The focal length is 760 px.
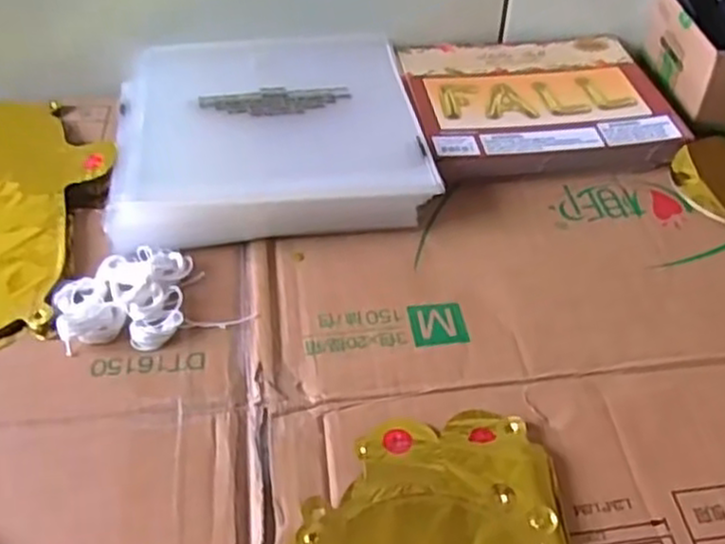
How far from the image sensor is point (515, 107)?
1.964 ft

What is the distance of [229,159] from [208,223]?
5.8cm

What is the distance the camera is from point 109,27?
25.65 inches

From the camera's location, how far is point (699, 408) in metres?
0.420

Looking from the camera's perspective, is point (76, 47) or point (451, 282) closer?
point (451, 282)

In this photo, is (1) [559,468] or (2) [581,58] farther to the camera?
(2) [581,58]

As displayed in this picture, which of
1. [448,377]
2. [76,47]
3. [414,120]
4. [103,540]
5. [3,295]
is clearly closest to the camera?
[103,540]

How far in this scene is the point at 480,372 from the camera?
43.5 cm

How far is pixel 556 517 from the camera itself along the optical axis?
36.9cm

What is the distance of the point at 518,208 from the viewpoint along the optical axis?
1.786 ft

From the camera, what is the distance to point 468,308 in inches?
18.64

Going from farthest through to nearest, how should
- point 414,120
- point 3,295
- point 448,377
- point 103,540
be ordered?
point 414,120 > point 3,295 > point 448,377 > point 103,540

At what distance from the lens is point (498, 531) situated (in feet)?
1.200

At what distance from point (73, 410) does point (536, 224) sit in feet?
1.065

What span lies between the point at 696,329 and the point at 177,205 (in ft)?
1.102

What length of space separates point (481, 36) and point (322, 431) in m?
0.429

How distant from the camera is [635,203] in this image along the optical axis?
1.812 feet

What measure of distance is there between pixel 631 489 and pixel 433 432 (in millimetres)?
106

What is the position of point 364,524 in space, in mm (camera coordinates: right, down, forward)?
(1, 123, 368)

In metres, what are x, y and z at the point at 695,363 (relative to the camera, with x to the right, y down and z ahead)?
(0.196, 0.054, 0.441)

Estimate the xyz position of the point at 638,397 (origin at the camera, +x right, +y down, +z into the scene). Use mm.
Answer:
(157, 71, 426)

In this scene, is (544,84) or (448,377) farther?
(544,84)

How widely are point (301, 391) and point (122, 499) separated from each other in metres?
0.108
